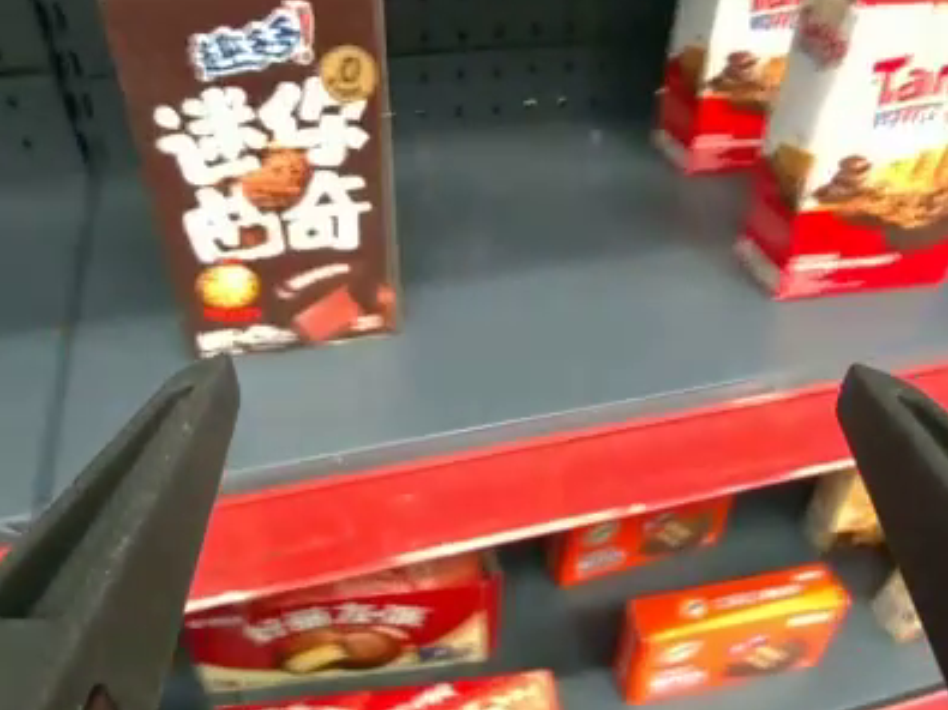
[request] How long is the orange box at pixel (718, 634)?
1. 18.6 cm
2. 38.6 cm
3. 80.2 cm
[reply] 1. 18.6 cm
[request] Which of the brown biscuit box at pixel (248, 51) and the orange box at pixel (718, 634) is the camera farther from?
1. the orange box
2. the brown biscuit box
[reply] 1. the orange box
